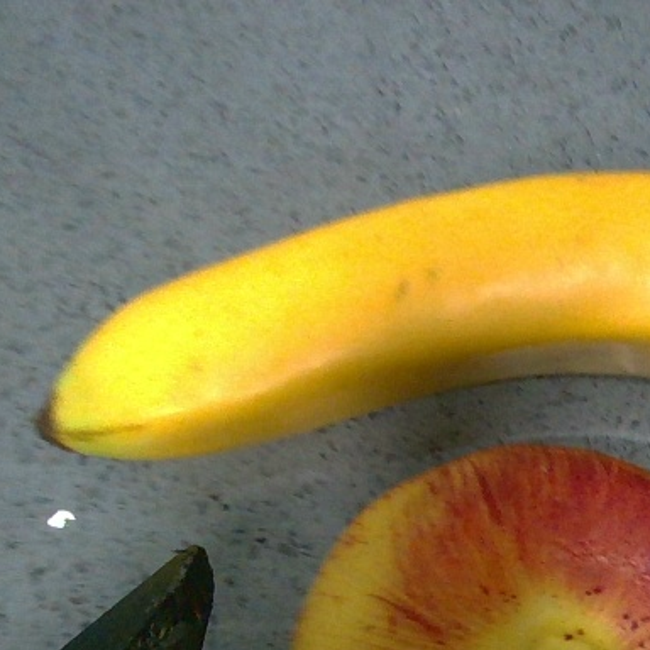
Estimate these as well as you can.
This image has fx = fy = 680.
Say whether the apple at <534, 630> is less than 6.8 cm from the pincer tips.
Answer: Yes.
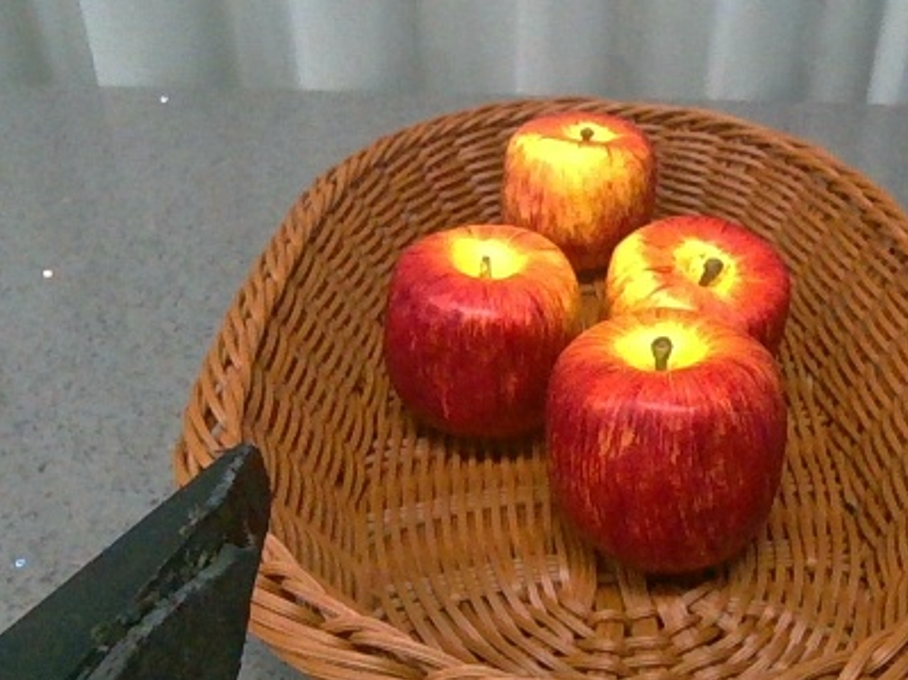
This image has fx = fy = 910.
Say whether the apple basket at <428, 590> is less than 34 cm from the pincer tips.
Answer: Yes.
